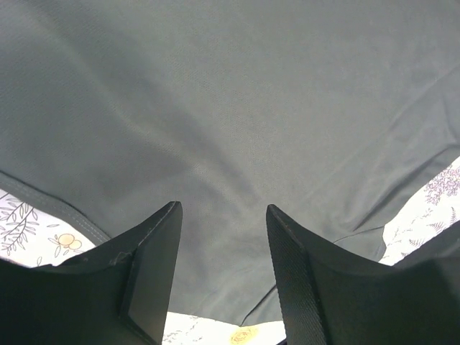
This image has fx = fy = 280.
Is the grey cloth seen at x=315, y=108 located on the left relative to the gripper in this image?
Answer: No.
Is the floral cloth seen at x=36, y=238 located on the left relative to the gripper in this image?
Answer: Yes.
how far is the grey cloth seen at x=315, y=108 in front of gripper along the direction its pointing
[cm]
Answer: 10.5 centimetres.
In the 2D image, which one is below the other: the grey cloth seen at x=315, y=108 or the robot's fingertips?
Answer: The robot's fingertips.
